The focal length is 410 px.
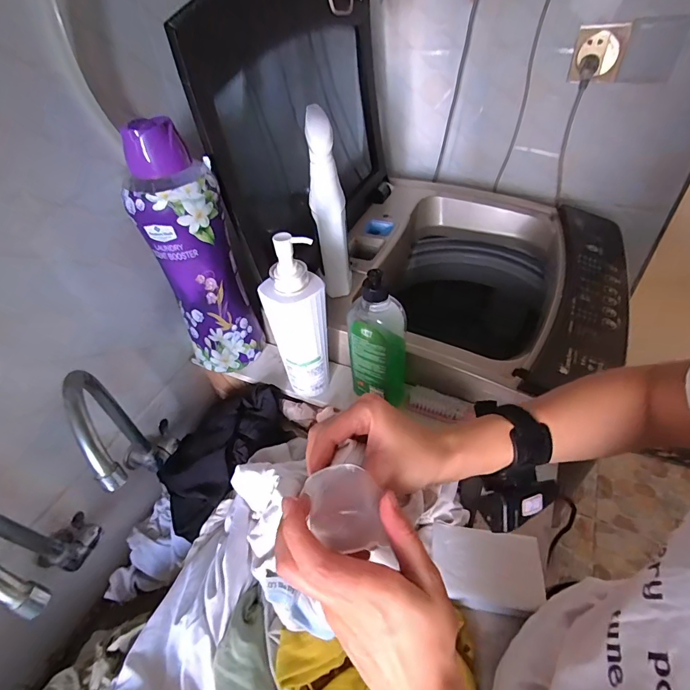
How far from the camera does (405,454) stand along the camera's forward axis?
0.288 m

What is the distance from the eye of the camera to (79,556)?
52.6cm

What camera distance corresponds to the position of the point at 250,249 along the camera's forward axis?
0.599 meters

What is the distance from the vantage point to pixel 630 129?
0.860 metres

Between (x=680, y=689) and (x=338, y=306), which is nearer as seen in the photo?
(x=680, y=689)

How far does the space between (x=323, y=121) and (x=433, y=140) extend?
0.655 meters

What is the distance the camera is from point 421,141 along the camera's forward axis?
106.2 centimetres

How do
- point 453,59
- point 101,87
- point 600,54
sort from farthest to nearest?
point 453,59 > point 600,54 > point 101,87

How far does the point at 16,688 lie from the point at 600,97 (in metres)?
1.395

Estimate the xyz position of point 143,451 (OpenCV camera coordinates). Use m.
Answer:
(-0.296, 0.156, 0.597)

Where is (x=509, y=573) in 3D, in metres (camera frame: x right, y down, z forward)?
(0.161, 0.224, 0.398)

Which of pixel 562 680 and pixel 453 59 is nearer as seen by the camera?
pixel 562 680

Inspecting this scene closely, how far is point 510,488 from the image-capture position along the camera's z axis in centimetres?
33.4

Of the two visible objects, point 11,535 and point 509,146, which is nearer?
point 11,535

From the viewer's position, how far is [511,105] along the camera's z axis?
90.1 cm

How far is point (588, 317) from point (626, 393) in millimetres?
336

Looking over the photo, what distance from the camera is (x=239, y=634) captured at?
1.278ft

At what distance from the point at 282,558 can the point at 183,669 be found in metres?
0.263

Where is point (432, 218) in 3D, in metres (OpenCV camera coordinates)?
(0.203, -0.295, 0.945)

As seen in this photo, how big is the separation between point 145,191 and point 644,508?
1.611 m

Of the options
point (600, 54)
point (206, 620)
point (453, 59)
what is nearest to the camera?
point (206, 620)

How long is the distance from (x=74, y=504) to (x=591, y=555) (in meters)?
1.389

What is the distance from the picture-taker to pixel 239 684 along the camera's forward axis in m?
0.363
